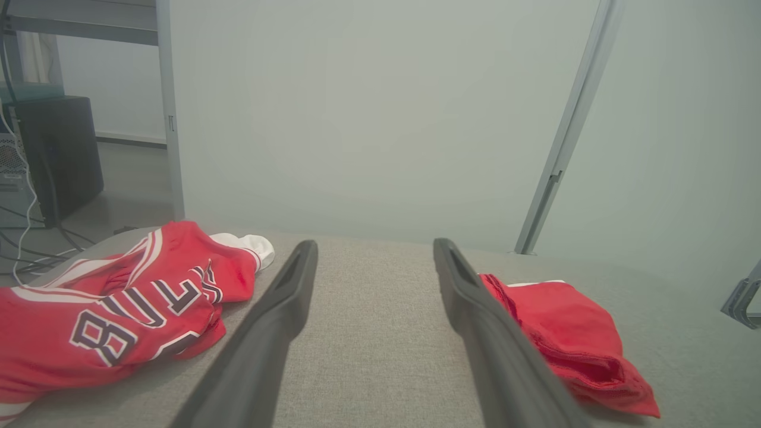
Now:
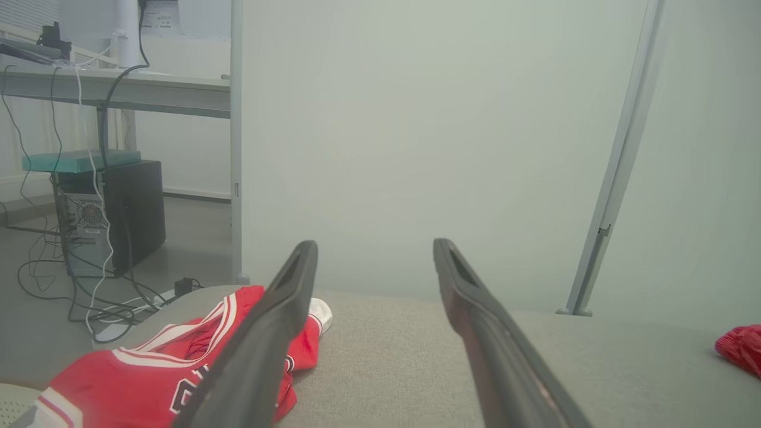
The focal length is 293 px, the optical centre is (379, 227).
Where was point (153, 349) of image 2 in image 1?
[61, 285]
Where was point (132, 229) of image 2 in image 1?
[60, 174]
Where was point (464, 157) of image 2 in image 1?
[423, 94]
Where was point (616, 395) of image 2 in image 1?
hidden
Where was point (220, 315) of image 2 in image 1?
[142, 250]
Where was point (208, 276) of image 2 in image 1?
[154, 225]
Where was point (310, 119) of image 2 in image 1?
[251, 40]
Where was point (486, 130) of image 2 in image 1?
[447, 65]
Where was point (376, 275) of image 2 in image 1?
[331, 219]
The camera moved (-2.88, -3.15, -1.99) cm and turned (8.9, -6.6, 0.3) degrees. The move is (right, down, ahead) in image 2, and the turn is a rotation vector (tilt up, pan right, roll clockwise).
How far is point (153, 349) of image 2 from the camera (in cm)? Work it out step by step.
In image 1: (61, 285)
Lens distortion: too large to triangulate
Depth by eye ~ 29.9 cm
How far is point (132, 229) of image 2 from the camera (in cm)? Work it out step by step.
In image 1: (60, 174)
Lens distortion: too large to triangulate
Depth by eye ~ 126.0 cm
